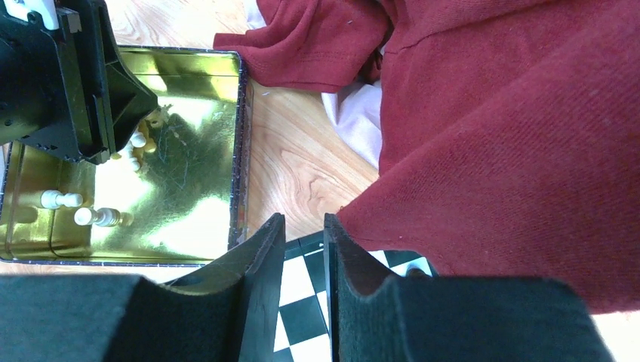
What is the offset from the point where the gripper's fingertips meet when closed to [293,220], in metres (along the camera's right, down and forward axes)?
(-0.015, 0.017, 0.141)

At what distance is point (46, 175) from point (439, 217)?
1.038 ft

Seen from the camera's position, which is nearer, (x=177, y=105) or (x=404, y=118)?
(x=404, y=118)

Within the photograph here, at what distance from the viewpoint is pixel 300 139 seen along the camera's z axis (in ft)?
0.992

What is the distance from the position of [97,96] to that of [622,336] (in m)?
0.443

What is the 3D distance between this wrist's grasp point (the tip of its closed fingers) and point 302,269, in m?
0.131

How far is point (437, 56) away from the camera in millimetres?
142

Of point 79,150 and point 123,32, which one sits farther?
point 123,32

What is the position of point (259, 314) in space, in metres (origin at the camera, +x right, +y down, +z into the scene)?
(-0.015, 0.035, 0.084)

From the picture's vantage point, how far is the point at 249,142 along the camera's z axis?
11.35 inches

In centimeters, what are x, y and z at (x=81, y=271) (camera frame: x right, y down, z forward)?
(-20.5, 8.0, 28.1)

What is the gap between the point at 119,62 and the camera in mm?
207

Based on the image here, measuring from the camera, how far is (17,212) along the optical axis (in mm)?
248

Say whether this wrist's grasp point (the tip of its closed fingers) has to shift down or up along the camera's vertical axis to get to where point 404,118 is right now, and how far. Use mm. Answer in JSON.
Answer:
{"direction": "up", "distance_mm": 55}

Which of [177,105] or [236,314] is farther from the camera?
[177,105]

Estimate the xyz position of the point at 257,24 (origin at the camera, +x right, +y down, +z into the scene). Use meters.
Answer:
(-0.057, -0.150, 0.313)

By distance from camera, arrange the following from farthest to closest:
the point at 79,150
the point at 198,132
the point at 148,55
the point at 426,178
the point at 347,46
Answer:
1. the point at 198,132
2. the point at 148,55
3. the point at 347,46
4. the point at 79,150
5. the point at 426,178

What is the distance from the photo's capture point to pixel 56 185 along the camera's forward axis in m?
0.284

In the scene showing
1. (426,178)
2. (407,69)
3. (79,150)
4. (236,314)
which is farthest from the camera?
(79,150)

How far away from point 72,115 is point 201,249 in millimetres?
145

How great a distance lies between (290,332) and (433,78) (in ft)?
0.707

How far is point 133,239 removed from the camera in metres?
0.283

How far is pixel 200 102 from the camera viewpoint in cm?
30.1

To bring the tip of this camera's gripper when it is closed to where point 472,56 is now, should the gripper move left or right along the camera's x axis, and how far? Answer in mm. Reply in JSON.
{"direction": "right", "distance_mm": 66}

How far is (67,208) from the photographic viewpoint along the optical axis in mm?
285

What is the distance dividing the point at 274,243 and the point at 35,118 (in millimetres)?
155

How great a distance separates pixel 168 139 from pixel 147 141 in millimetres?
19
